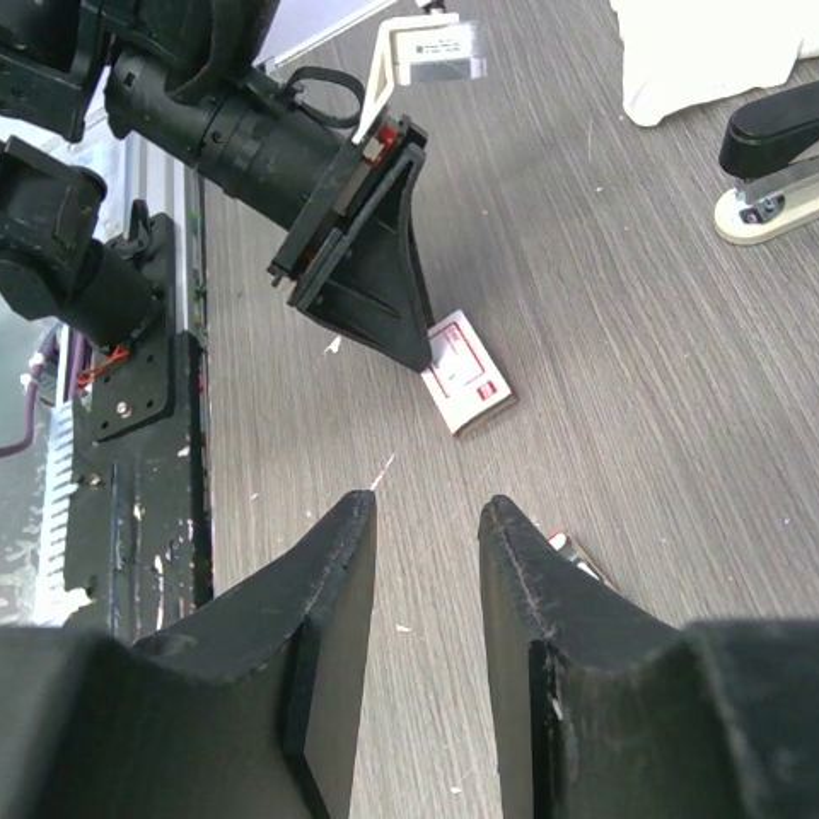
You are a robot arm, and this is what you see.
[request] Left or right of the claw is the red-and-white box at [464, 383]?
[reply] right
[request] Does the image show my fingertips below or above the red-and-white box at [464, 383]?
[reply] below
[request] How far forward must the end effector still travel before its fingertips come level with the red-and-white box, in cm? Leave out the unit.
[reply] 19.5
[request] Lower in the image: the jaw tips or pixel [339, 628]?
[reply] pixel [339, 628]
